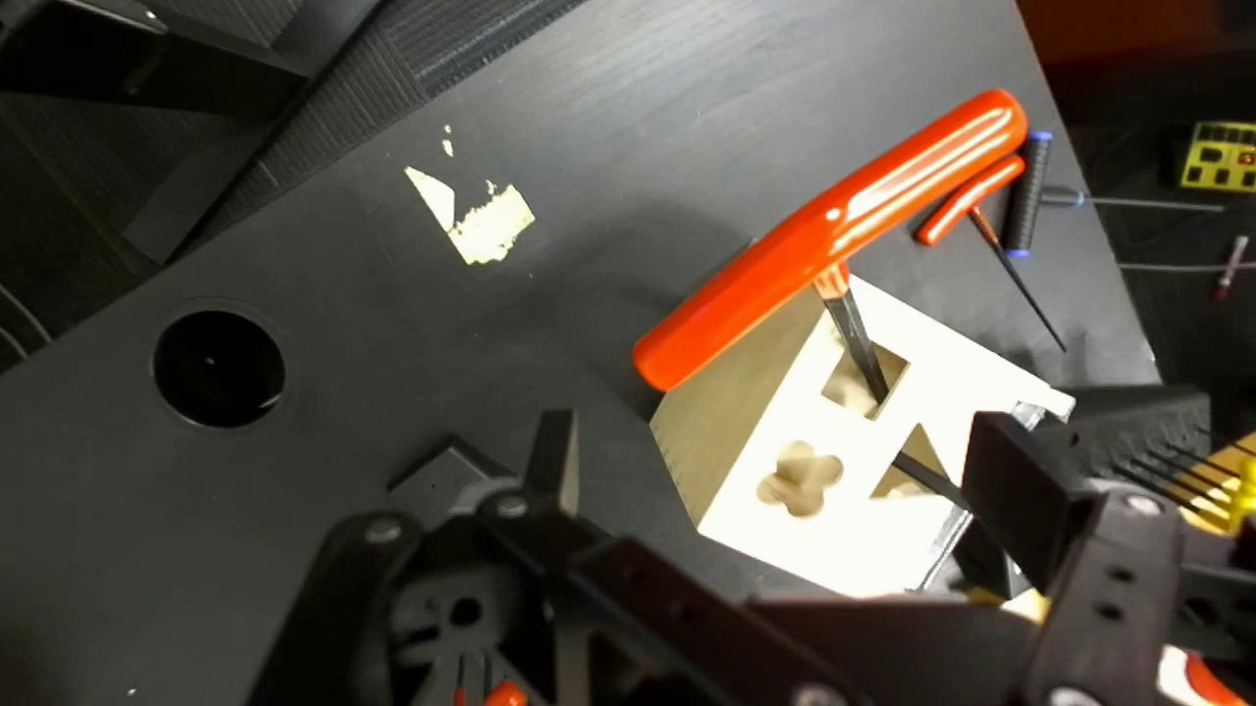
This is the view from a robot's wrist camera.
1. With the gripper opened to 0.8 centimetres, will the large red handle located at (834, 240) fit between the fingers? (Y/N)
N
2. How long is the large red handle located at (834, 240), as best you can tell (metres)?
0.129 metres
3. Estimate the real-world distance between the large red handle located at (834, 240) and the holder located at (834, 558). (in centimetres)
21.6 centimetres
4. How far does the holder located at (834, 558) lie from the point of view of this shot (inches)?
14.3 inches
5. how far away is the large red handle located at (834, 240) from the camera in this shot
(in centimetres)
20.2 centimetres
